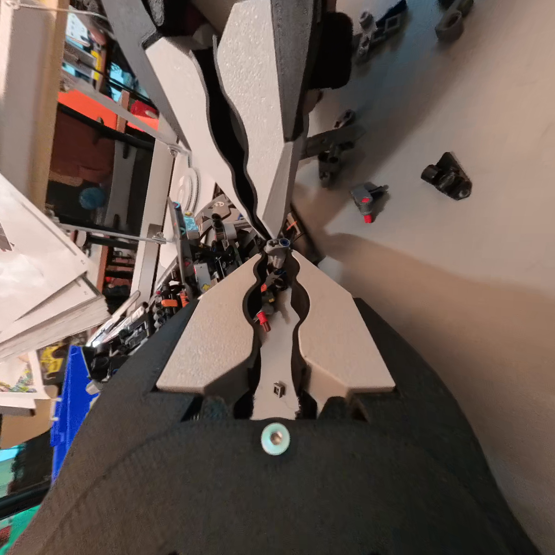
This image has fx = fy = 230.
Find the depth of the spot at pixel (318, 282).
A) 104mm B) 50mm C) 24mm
A
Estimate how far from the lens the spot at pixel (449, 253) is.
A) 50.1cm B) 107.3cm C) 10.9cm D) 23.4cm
C
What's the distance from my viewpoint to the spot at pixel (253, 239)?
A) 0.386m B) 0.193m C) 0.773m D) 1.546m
B
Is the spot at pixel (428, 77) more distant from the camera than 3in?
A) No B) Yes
B
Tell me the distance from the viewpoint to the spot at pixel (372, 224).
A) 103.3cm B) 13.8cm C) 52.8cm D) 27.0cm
B
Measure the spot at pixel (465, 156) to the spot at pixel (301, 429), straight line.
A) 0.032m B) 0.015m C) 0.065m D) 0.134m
D
